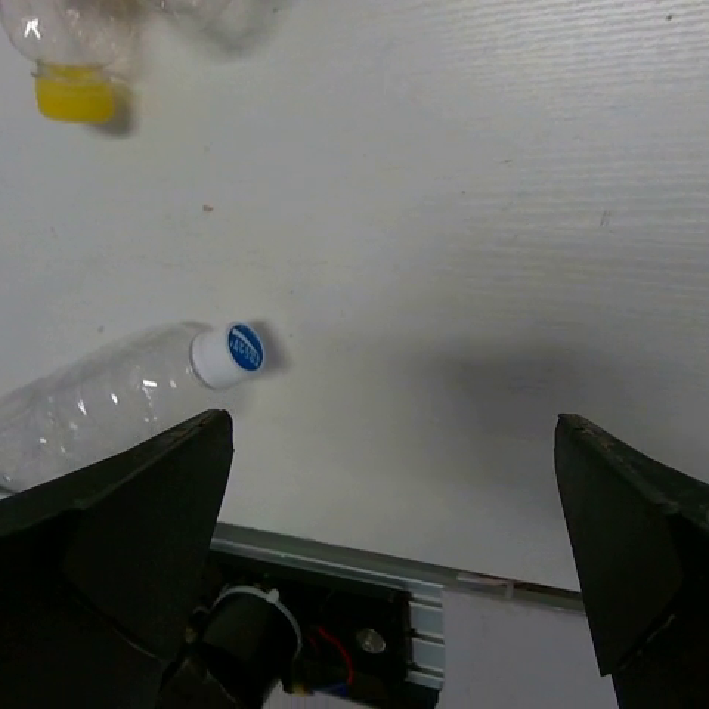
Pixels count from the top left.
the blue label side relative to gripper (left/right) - Left.
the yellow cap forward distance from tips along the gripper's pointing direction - 0.185m.
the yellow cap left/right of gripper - Left.
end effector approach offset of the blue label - 0.108m.
